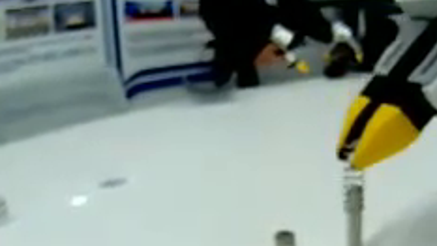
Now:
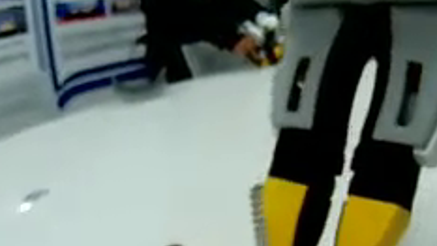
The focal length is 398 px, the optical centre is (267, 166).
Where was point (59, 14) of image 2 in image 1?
[127, 12]
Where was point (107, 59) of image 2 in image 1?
[175, 59]
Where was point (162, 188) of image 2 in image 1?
[242, 186]
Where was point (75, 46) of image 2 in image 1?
[143, 44]
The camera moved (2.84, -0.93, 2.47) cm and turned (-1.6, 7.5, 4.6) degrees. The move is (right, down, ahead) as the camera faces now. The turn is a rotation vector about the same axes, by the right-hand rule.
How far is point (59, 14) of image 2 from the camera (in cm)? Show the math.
Same point in image 1: (127, 12)
Lens distortion: too large to triangulate
Depth by eye: about 192.2 cm
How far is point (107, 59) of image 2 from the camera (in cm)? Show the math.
Same point in image 1: (175, 59)
Lens distortion: too large to triangulate
Depth by eye: about 224.3 cm
